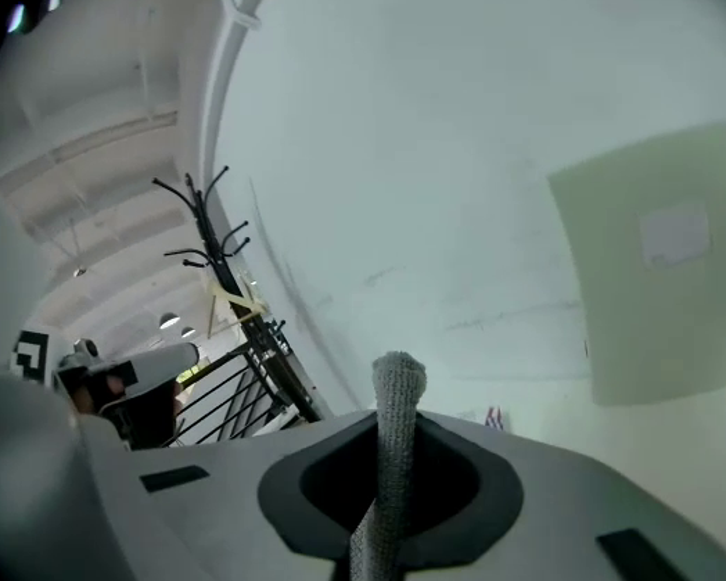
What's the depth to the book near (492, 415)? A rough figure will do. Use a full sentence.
Seen from the camera, the book near (492, 415) lies at a depth of 10in.
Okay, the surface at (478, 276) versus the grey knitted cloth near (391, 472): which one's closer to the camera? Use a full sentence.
Looking at the surface at (478, 276) and the grey knitted cloth near (391, 472), what sits nearer the lens is the grey knitted cloth near (391, 472).
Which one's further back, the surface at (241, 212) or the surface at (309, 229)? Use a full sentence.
Between the surface at (241, 212) and the surface at (309, 229), the one lying at greater depth is the surface at (241, 212).
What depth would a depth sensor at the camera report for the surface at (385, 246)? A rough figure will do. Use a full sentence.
Relative to the camera, the surface at (385, 246) sits at a depth of 17in.
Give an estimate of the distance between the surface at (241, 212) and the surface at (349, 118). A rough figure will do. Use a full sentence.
The distance separating the surface at (241, 212) and the surface at (349, 118) is roughly 34in.
